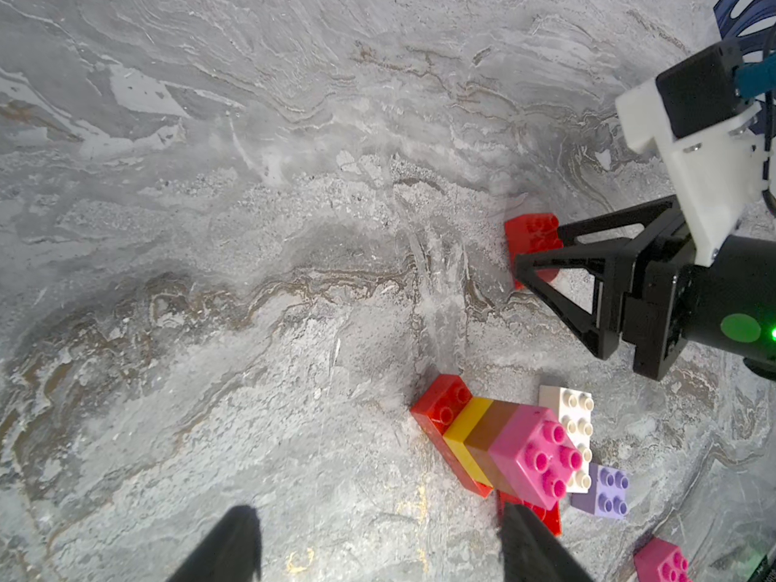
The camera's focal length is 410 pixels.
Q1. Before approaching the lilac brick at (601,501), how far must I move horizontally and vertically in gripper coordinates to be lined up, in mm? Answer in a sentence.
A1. In the tool frame, pointing the fingers straight at the lilac brick at (601,501) calls for a shift of 153mm right and 159mm down.

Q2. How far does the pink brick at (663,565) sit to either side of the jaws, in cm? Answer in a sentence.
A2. The horizontal offset in the image from the tool tip to the pink brick at (663,565) is 21.5cm right.

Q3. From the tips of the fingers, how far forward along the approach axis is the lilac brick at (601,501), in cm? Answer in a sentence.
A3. Along where the gripper points, the separation between its tips and the lilac brick at (601,501) is 13.2cm.

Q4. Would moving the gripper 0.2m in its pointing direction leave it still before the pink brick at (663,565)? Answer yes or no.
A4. no

